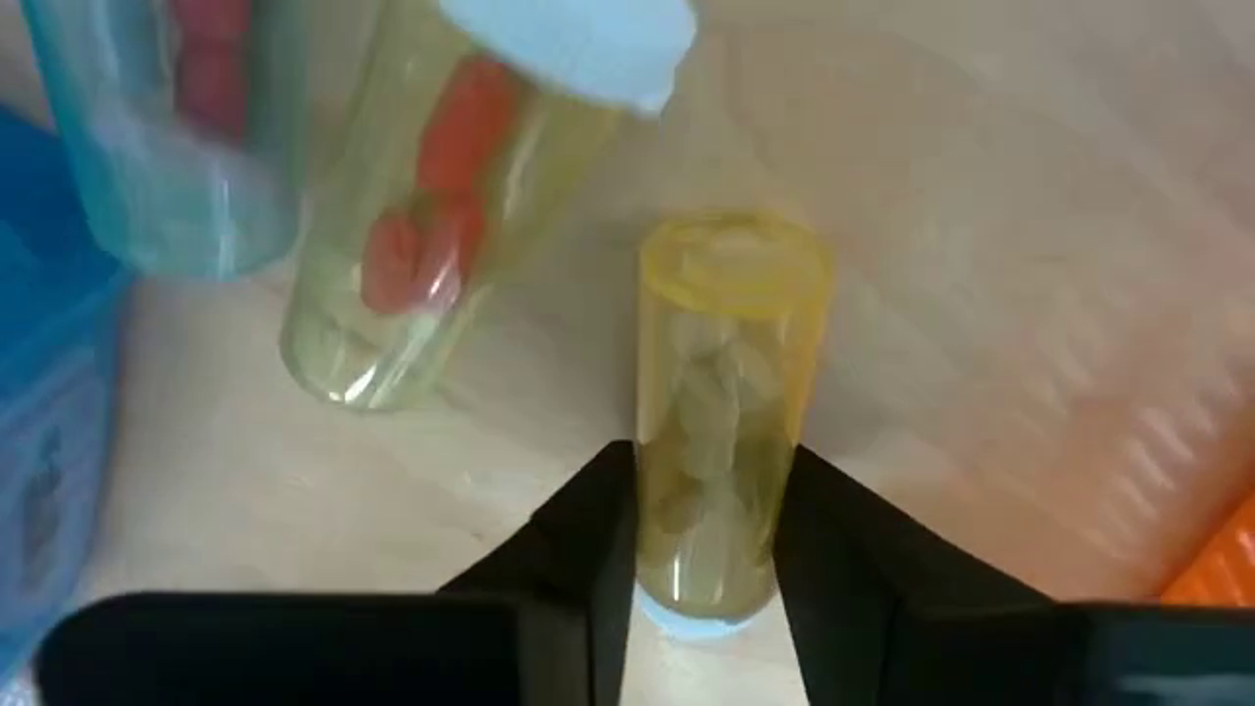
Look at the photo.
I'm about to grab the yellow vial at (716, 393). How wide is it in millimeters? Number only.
25
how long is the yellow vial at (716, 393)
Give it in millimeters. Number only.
67
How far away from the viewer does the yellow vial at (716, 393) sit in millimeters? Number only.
91
